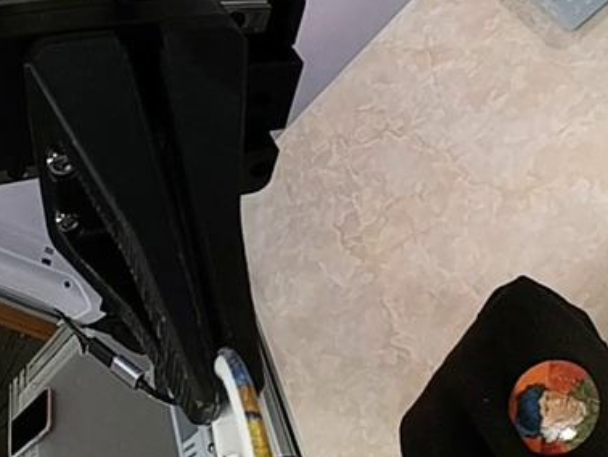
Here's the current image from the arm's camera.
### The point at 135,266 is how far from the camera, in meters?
0.097 m

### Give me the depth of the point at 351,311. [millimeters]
475 mm

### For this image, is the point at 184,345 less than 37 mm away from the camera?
No

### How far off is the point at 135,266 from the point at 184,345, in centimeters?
1.7 cm

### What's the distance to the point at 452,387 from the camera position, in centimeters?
24.7 cm

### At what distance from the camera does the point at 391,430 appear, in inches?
15.7 in

